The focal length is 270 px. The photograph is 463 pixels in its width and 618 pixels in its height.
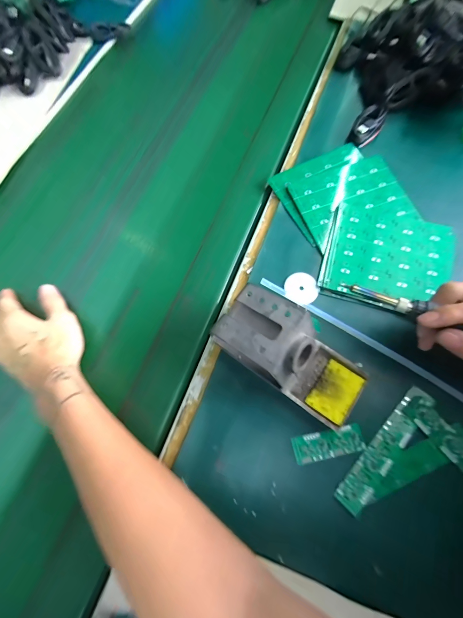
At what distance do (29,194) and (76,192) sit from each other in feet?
0.221

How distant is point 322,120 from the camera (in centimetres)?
43.8

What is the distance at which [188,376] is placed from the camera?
351 mm

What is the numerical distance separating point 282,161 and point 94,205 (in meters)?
0.334

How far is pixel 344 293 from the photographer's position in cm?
33.0

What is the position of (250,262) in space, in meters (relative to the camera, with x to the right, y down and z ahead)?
(0.024, -0.061, 0.358)

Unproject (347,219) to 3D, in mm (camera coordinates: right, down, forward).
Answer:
(151, -116, 357)

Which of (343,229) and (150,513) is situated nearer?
(150,513)

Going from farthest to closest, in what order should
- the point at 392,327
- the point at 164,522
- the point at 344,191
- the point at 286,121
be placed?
the point at 286,121, the point at 344,191, the point at 392,327, the point at 164,522

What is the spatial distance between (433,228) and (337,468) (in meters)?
0.318

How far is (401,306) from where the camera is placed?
25.8 cm

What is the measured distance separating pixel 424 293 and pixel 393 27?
19.50 inches

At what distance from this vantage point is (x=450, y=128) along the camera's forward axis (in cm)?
44.0

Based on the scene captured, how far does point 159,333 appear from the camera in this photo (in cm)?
36.0

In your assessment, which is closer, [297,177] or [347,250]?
[347,250]

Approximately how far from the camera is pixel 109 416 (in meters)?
0.262

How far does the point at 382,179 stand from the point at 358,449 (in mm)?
357

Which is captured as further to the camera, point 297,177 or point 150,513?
point 297,177

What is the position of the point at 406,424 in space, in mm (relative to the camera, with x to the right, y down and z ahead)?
(185, 121, 288)

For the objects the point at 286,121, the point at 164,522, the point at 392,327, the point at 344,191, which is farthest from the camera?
the point at 286,121

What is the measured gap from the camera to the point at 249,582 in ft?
0.572

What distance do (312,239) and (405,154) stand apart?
218 mm

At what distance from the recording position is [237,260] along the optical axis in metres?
0.383
